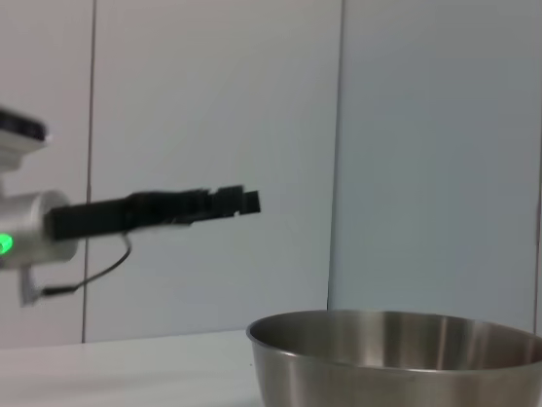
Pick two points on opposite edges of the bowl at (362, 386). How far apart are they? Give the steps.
Physical size ≈ 18.8 cm
Edge pixels: (260, 387), (541, 387)
Size in the image = 541 - 260 = 281 px
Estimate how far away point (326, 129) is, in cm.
101.1
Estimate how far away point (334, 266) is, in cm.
104.8
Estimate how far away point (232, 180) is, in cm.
91.2
